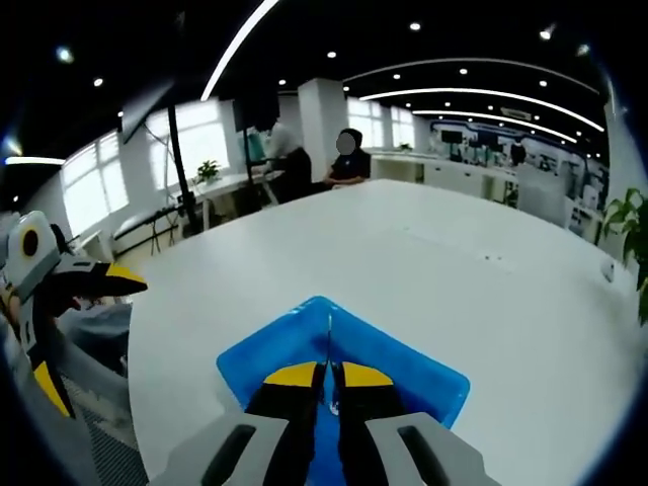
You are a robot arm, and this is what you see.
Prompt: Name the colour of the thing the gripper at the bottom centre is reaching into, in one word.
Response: Blue

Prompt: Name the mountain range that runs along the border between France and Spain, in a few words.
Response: The Pyrenees

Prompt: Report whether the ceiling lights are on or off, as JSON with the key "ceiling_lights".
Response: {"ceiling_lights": "on"}

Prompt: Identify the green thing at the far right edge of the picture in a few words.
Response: A leafy plant

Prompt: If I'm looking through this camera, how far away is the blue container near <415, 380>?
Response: 0.146 meters

